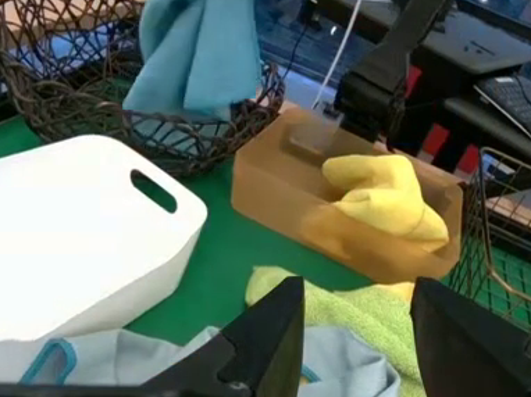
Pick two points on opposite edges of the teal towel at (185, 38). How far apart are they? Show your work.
Physical size ~ 11.9 cm
Endpoints: (139, 35), (258, 44)
Apparent size = sqrt((258 - 139)**2 + (44 - 35)**2) = 119 px
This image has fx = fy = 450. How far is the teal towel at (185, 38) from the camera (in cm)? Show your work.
Depth = focal length * physical size / apparent size = 450 * 11.9 / 119 = 45.0 cm
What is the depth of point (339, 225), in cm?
45.2
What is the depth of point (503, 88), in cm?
93.3
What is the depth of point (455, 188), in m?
0.583
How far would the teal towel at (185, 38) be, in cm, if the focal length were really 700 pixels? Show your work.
Depth = focal length * physical size / apparent size = 700 * 11.9 / 119 = 70.0 cm
